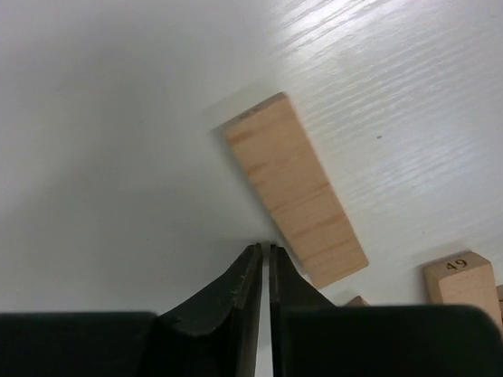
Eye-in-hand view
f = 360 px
Query: Suppose a half-photo thumbnail must include the matching wooden block at (462, 278). Which half, right or left, should it show?
A: right
B: left
Result: A
Query: If the camera were pointing due north, would the light tan rectangular wooden block at (268, 139) be east or west of the matching wooden block at (462, 278)?
A: east
B: west
Result: B
Query: Turn the image a quarter turn counterclockwise. Which of the light tan rectangular wooden block at (268, 139) or the matching wooden block at (462, 278) would then be further left?
A: the light tan rectangular wooden block
B: the matching wooden block
Result: A
